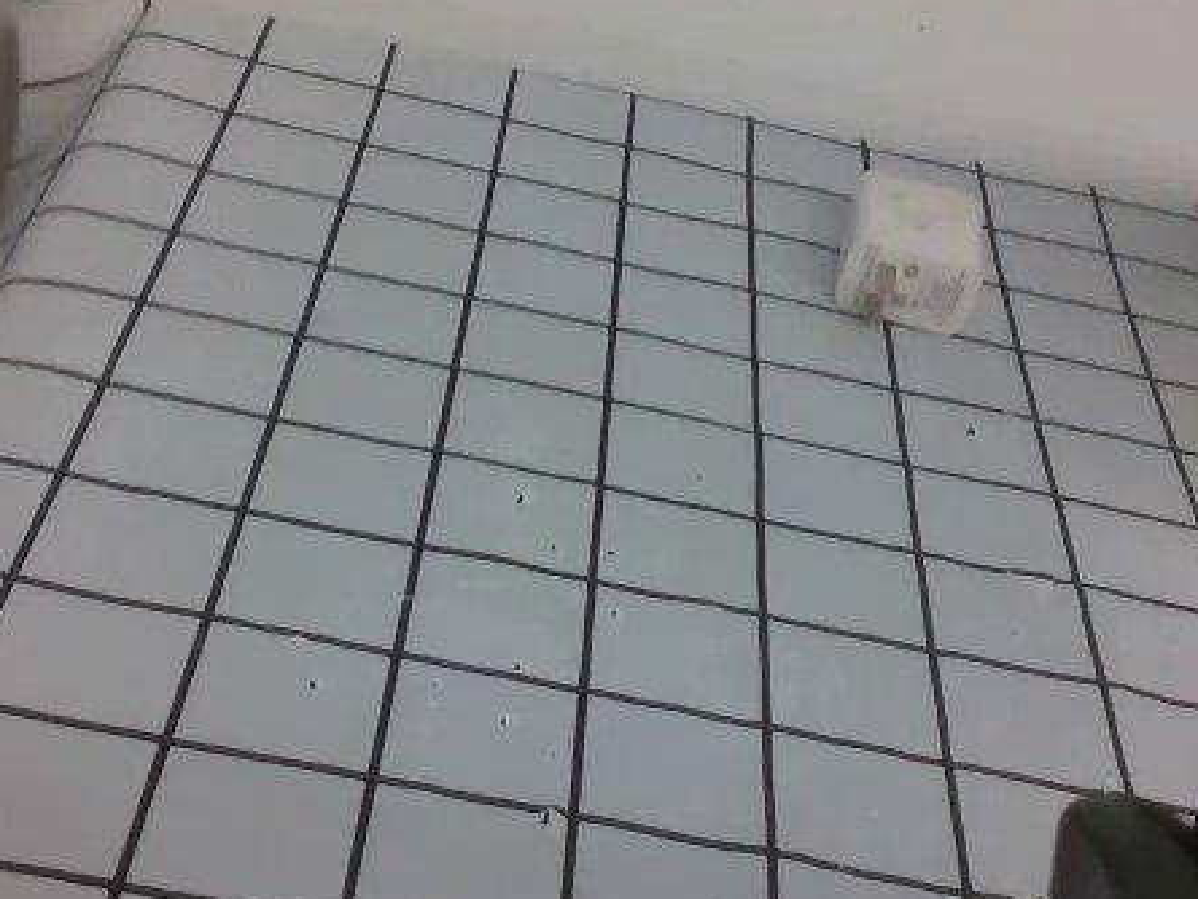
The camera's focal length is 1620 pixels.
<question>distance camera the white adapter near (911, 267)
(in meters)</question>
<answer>approx. 0.552 m</answer>
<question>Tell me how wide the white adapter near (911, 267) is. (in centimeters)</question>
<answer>approx. 4.4 cm</answer>
